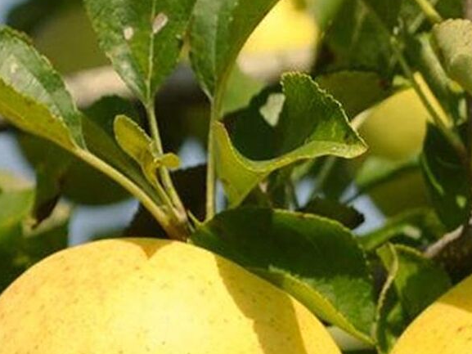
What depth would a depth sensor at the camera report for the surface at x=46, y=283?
44.7 cm
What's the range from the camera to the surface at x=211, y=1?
48.3 cm
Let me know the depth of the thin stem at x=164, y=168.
46.7 cm
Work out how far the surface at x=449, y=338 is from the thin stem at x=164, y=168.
6.2 cm
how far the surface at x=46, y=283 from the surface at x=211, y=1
7.0 cm
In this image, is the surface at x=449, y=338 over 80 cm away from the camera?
Nope
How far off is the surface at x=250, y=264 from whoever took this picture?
46.3 cm
